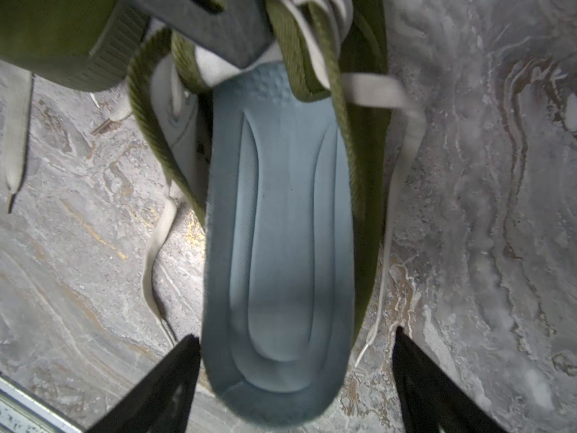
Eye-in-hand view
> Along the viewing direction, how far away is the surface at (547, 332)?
16.7 cm from the camera.
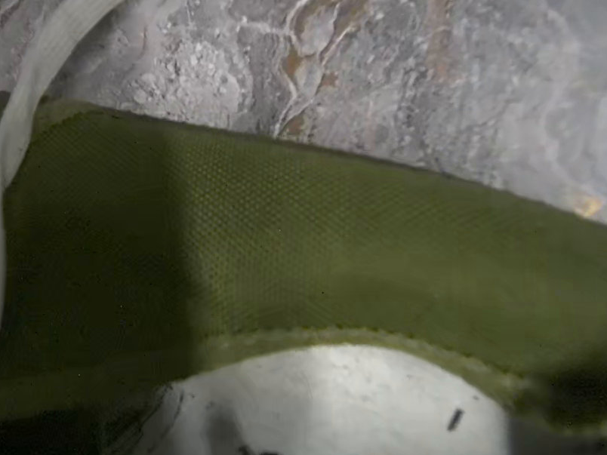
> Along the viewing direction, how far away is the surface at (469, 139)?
13.1 cm from the camera.
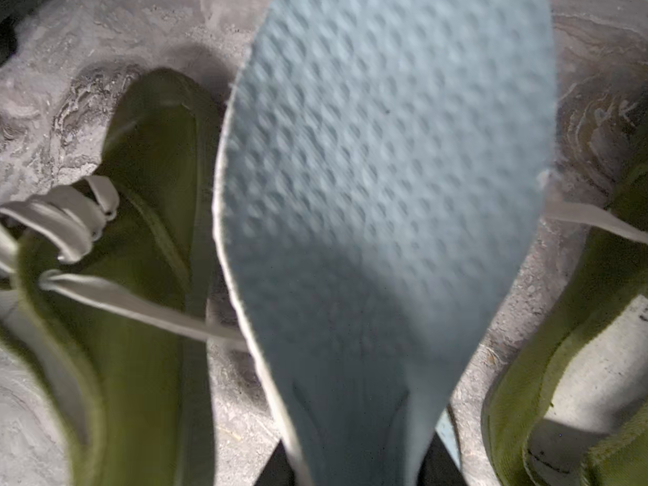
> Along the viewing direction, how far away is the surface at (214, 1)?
26.7 cm from the camera.
